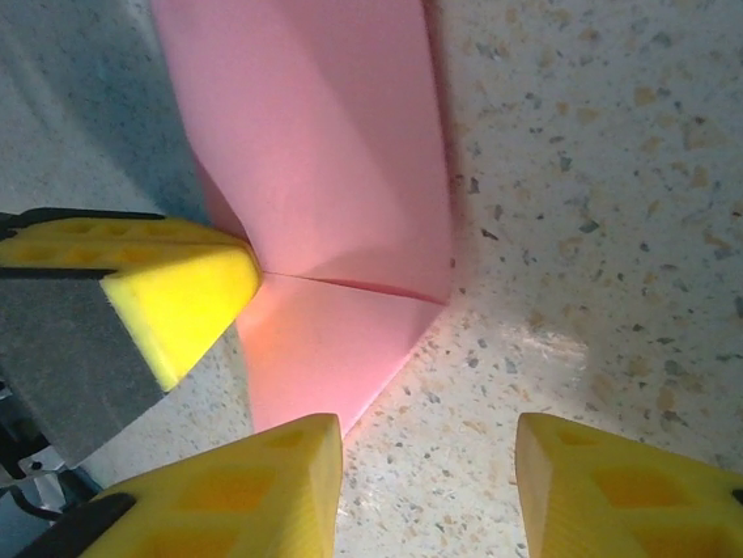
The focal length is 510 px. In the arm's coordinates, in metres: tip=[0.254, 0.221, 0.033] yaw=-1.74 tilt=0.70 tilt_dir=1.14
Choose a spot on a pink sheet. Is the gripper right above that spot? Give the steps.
Pink sheet: pixel (292, 30)
Spot straight below the gripper: (500, 380)
Error right in the picture ≈ -0.054 m
Error up in the picture ≈ 0.075 m
Picture right, in the arm's axes = (cos(yaw), sin(yaw)) = (cos(-1.74), sin(-1.74)) = (-0.168, -0.986)
Picture up, in the arm's axes = (-sin(yaw), cos(yaw)) = (0.986, -0.168)
Move = error right × picture right + error up × picture up = -0.054 × (-0.168, -0.986) + 0.075 × (0.986, -0.168) = (0.083, 0.041) m
Target = tip + move = (0.254, 0.221) + (0.083, 0.041) = (0.337, 0.262) m
Length of the move = √(0.083² + 0.041²) = 0.093 m
Lined up (within 0.02 m)? 0.093 ≥ 0.02, so no
